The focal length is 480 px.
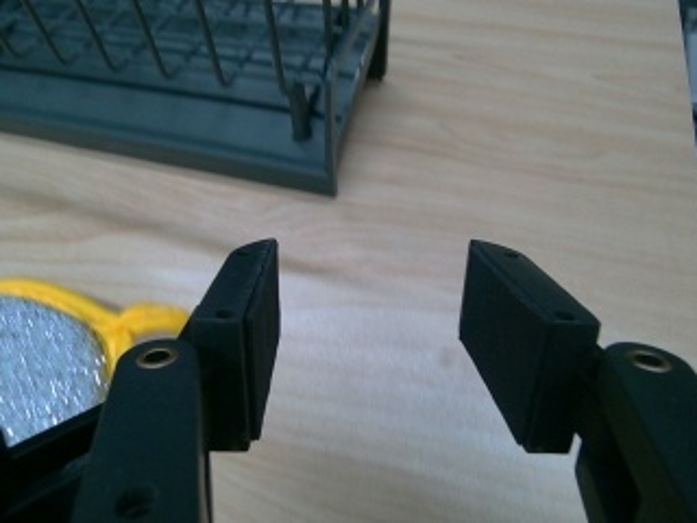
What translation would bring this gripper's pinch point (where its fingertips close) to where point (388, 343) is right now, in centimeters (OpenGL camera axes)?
(1.0, -2.3, -6.2)

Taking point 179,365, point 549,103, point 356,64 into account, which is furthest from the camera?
point 549,103

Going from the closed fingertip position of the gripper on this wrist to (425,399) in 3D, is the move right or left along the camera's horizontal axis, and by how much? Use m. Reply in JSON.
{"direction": "right", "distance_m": 0.021}

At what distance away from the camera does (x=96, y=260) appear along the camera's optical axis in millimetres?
201

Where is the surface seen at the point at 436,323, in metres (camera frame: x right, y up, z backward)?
(0.033, -0.023, -0.178)

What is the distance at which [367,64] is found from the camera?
0.766 ft

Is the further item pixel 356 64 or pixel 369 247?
pixel 356 64

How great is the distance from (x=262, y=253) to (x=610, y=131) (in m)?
0.204

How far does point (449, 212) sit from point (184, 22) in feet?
0.586

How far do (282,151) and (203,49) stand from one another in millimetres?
81

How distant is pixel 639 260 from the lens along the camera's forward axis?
190 millimetres

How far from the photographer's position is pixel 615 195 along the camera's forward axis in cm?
21.0

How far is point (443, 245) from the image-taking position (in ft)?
0.649

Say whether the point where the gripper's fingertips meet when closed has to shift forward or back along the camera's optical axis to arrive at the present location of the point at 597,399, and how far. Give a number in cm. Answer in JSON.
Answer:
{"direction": "back", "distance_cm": 4.1}

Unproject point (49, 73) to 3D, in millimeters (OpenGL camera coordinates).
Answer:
(-161, 101, -247)

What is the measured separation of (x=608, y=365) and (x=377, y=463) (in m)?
0.099

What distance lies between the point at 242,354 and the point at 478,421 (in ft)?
0.357

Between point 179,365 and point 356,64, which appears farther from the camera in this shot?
point 356,64

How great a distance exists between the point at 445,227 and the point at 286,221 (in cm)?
6.9

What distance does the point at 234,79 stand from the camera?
22.6cm

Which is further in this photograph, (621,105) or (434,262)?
(621,105)

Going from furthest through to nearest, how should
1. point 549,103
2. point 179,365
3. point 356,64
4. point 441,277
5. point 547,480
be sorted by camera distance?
point 549,103 > point 356,64 > point 441,277 > point 547,480 > point 179,365

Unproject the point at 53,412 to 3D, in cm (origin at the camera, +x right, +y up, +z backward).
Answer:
(-8.9, -4.5, -13.8)

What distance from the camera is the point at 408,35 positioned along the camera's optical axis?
0.289 m

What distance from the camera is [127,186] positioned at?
225 mm

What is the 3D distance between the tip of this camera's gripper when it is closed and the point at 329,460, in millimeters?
71

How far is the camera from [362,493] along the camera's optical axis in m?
0.146
